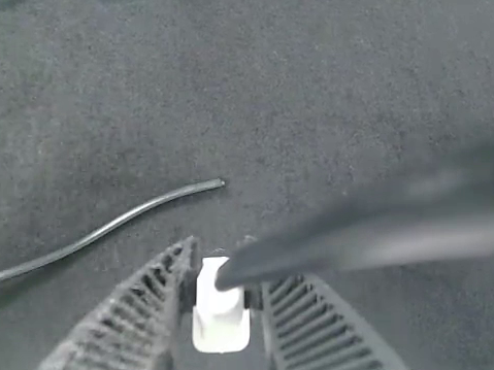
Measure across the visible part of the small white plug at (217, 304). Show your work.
Physical span ≈ 1.2 cm
Opposite edges: (195, 304), (243, 304)
Span in the image = 243 − 195 = 48 px
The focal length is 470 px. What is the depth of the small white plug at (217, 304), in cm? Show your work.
Distance = focal length × physical span / span in the image = 470 × 1.2 / 48 = 11.8 cm
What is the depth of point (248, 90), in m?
0.245
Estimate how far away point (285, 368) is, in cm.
8.6
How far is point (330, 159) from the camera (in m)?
0.241
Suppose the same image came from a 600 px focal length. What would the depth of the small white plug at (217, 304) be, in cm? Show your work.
Distance = focal length × physical span / span in the image = 600 × 1.2 / 48 = 15.0 cm
